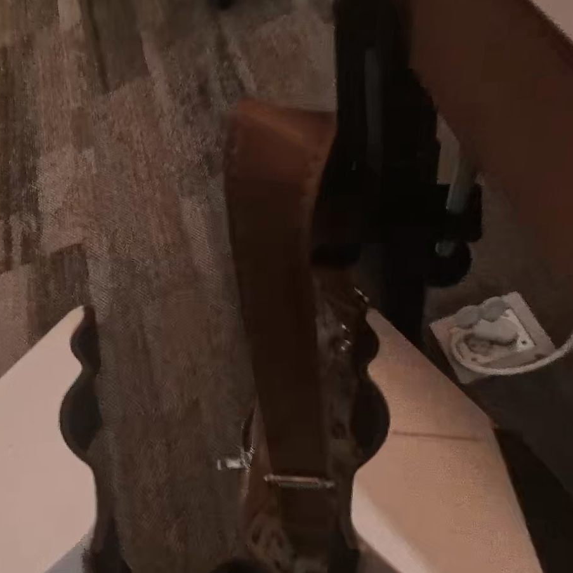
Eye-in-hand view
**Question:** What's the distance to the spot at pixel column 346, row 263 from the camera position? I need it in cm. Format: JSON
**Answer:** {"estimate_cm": 18.3}

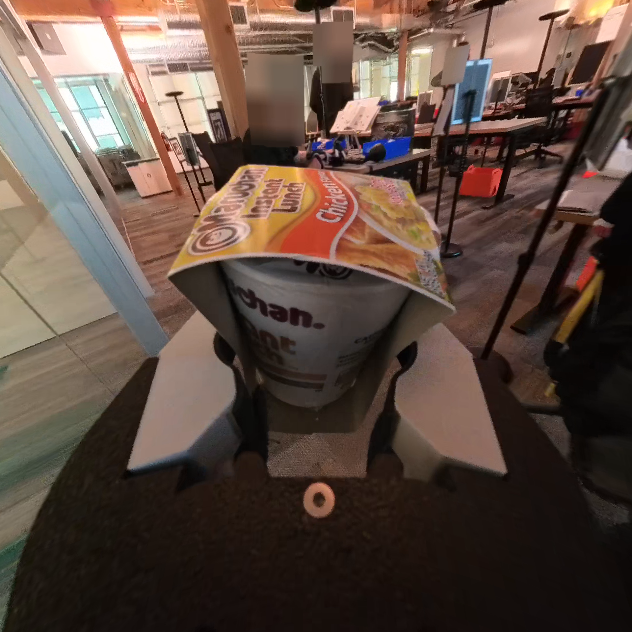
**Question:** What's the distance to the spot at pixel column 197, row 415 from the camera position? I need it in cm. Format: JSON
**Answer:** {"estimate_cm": 6.9}

